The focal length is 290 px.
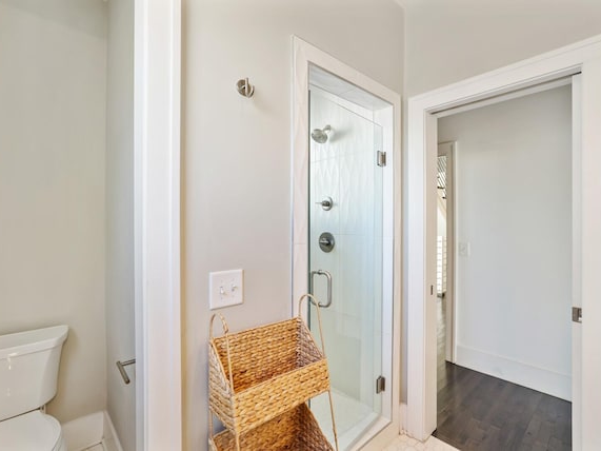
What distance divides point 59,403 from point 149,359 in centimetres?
148

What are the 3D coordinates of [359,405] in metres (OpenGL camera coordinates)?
(0.38, -1.15, -1.87)

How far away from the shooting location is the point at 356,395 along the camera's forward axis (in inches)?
74.0

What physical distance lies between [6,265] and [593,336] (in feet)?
9.65

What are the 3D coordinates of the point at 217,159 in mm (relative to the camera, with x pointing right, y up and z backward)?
(-301, 239, -1067)

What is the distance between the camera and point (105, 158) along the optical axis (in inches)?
74.3

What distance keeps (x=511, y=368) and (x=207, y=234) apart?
2900 millimetres

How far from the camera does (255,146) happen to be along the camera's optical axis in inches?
45.8

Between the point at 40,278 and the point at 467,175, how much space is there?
3.42 meters

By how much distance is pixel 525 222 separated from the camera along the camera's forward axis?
249 cm

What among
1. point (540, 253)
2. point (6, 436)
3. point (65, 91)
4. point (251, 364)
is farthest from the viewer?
point (540, 253)

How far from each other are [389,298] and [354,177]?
806 mm

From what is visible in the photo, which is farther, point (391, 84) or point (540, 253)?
point (540, 253)

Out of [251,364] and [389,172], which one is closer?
[251,364]

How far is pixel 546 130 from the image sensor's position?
2.36 metres

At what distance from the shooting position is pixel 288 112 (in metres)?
1.28

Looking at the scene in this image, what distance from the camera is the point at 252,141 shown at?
115 centimetres

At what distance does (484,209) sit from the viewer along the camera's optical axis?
2719 mm

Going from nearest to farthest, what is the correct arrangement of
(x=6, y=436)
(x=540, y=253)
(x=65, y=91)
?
(x=6, y=436)
(x=65, y=91)
(x=540, y=253)

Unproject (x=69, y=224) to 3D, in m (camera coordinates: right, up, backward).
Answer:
(-1.41, 0.00, -1.81)

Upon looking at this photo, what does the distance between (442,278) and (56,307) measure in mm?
4999

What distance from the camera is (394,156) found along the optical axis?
1858 millimetres

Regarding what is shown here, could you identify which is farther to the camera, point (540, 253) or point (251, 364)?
point (540, 253)
